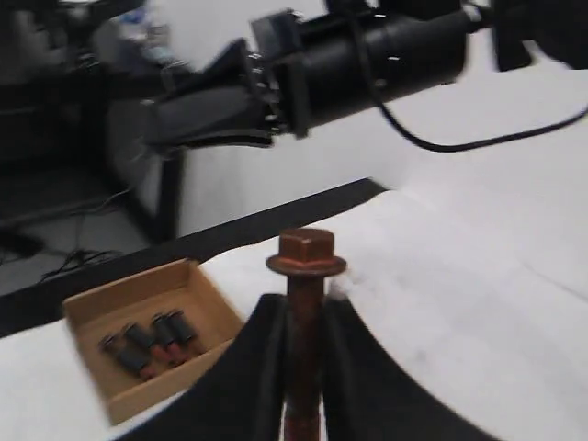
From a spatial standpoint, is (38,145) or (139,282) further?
(38,145)

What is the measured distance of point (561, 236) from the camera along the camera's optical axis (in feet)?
2.275

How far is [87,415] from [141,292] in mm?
162

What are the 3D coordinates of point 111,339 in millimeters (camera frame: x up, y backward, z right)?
(-155, -508, -203)

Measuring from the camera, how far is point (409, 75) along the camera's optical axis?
269 mm

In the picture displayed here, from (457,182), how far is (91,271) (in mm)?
606

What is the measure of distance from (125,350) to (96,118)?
1.771 metres

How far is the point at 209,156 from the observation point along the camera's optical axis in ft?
4.635

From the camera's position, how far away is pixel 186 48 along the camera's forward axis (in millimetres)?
1308

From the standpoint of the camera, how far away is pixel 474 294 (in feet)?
2.315

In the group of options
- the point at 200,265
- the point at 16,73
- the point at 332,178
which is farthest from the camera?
the point at 16,73

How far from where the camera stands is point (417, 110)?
0.812 meters

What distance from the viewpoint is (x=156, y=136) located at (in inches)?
10.38

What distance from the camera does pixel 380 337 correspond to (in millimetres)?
598

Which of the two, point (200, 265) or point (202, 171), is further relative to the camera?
point (202, 171)

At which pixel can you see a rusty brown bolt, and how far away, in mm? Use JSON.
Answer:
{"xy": [304, 277], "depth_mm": 108}

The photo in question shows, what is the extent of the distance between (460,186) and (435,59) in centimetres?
57.6

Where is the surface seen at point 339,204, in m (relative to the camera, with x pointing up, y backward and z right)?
(-0.008, -0.885, 0.088)
